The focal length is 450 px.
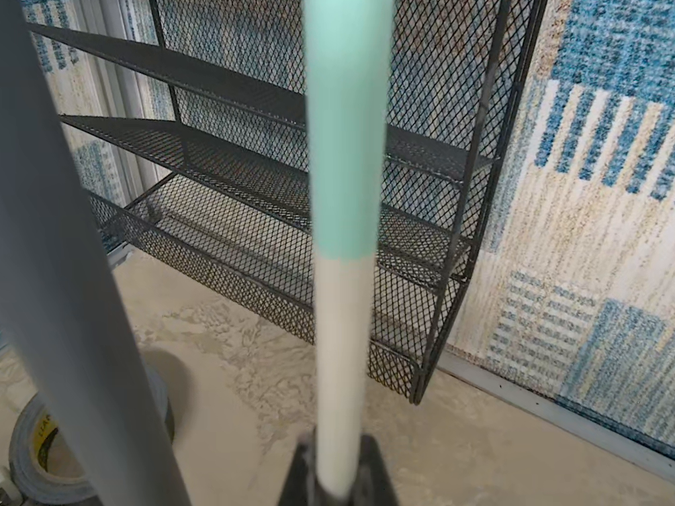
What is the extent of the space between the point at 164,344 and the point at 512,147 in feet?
1.135

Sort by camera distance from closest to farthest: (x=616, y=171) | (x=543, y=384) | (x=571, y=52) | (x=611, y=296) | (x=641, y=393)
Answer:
1. (x=571, y=52)
2. (x=616, y=171)
3. (x=611, y=296)
4. (x=641, y=393)
5. (x=543, y=384)

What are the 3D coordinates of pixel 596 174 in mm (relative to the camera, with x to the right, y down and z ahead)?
(180, -53, 309)

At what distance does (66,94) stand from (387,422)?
44.2 cm

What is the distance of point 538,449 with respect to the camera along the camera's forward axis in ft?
1.238

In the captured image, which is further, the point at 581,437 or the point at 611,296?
the point at 581,437

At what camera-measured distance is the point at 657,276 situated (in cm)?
32.8

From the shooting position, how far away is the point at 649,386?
0.377 metres

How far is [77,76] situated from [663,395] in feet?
2.005

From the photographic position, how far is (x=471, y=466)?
36.8 centimetres

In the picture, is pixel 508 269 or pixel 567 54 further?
pixel 508 269

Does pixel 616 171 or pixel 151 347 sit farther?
pixel 151 347

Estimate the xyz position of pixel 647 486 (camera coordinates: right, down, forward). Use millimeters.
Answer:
(235, 163, 362)

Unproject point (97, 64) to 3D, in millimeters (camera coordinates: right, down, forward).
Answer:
(-257, -190, 466)

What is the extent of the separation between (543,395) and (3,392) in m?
0.473

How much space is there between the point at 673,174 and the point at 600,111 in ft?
0.196

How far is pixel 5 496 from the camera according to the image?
1.048 feet

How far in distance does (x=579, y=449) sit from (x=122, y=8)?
563 millimetres

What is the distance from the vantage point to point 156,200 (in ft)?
1.839

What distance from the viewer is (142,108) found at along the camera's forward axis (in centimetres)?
50.7

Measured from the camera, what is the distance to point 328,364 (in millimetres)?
65

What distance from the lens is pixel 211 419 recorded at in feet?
1.263

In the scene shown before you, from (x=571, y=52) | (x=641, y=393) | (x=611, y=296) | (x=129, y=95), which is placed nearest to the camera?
(x=571, y=52)
